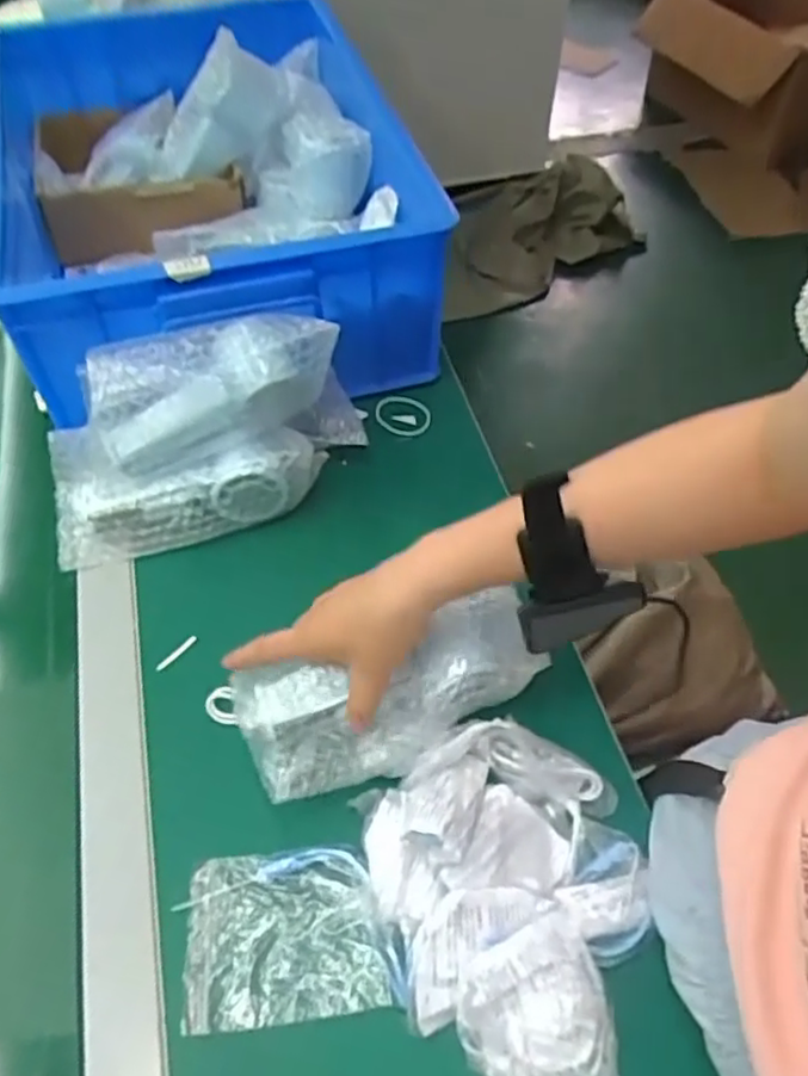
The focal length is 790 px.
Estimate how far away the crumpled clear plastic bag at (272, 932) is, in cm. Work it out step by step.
Opposite edges: (182, 973), (390, 973)
Real size ~ 11.6 cm
Size in the image = 390 - 182 = 208 px
Depth = focal length * real size / size in the image = 790 * 11.6 / 208 = 44.1 cm
